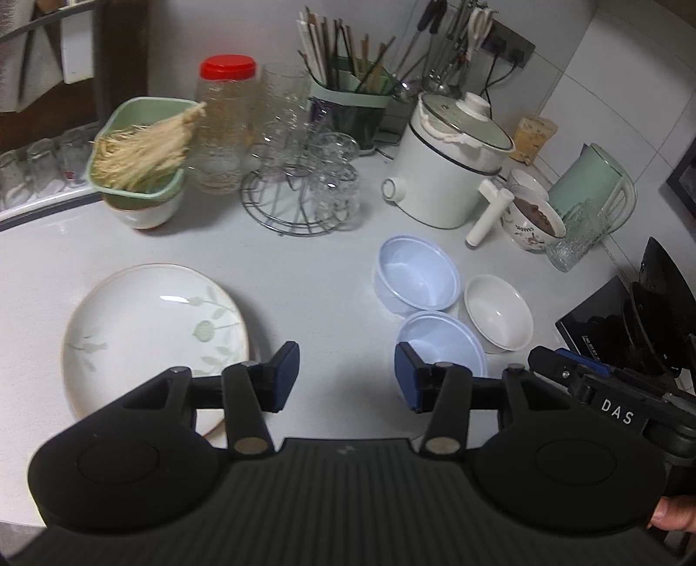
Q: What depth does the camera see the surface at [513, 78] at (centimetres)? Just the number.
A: 71
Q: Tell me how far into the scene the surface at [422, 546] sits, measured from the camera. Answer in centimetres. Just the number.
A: 3
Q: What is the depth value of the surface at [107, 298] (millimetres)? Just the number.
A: 263
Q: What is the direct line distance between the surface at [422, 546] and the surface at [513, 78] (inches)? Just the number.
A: 40
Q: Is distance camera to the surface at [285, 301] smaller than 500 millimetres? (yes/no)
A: yes
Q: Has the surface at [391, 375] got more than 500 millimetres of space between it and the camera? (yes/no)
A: no
